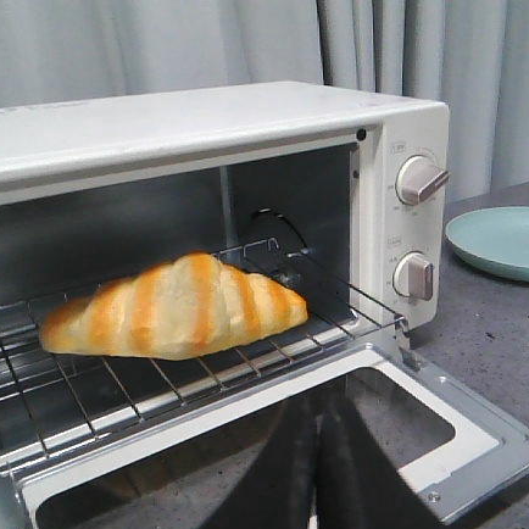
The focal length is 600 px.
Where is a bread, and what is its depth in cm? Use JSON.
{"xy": [188, 307], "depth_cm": 34.1}
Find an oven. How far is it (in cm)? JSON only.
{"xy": [74, 466], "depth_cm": 32.9}
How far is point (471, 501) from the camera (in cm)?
29.9
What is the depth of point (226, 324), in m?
0.344
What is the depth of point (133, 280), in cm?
36.0
